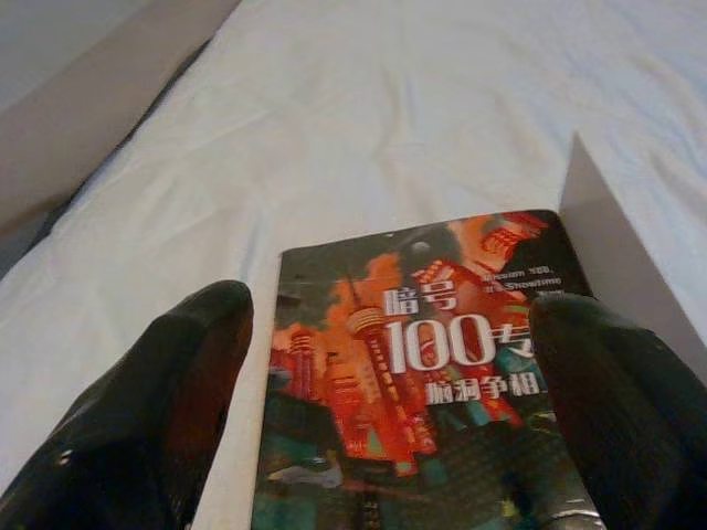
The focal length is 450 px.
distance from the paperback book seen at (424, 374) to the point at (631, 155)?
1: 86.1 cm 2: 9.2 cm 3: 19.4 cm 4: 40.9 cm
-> 3
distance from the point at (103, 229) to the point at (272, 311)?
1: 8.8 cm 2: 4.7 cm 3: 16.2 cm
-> 3
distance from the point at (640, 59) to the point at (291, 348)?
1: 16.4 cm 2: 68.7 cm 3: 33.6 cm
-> 3
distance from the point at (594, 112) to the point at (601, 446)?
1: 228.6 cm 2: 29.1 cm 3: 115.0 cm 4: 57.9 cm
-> 2
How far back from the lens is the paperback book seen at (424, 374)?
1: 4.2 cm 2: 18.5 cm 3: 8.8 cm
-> 2
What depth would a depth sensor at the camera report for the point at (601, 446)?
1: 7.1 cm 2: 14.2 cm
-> 1
